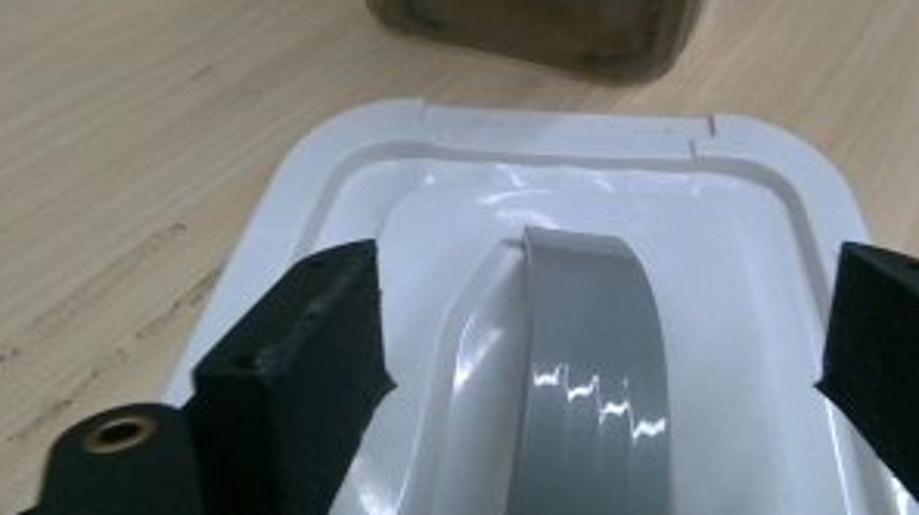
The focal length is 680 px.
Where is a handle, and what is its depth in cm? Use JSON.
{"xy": [588, 380], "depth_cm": 11.6}
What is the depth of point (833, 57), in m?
0.261
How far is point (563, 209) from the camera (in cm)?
19.7
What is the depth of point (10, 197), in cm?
20.5
